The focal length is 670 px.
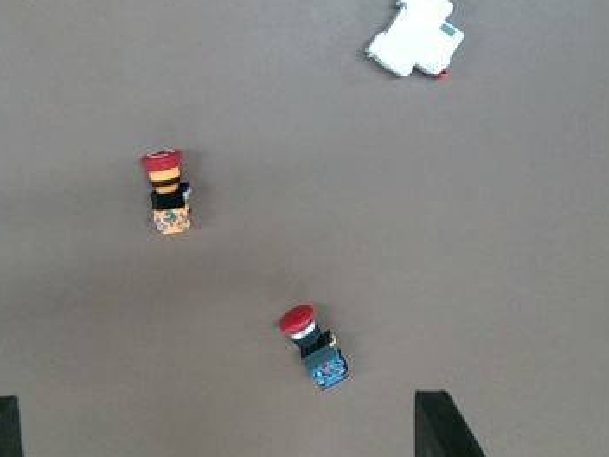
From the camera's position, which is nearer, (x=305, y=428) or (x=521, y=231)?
(x=521, y=231)

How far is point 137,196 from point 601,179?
456mm

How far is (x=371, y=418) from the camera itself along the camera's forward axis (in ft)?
2.37

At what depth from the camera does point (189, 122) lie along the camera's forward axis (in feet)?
2.11

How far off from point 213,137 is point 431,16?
23.4 cm

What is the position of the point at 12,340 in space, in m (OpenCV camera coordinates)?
(-0.304, 0.116, 0.691)

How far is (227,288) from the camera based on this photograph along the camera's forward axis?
26.95 inches

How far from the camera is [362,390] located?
0.71m

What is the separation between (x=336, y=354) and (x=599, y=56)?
0.38 metres

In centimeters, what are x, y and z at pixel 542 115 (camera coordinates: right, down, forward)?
(22.9, -11.0, 65.2)

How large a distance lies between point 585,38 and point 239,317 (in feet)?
1.42

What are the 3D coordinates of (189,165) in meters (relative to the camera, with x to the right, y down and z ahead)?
(-0.114, -0.063, 0.654)

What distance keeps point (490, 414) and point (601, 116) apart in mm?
321

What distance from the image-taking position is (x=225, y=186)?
66.0cm

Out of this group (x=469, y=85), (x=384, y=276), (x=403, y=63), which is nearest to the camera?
(x=403, y=63)

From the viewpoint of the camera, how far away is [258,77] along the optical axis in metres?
0.64

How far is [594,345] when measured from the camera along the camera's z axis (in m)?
0.71

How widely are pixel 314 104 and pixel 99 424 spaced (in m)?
0.40

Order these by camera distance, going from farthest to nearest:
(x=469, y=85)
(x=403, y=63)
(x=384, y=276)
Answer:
(x=384, y=276)
(x=469, y=85)
(x=403, y=63)

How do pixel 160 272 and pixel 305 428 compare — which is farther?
pixel 305 428

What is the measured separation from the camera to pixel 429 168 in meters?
0.66

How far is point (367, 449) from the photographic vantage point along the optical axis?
2.397 feet
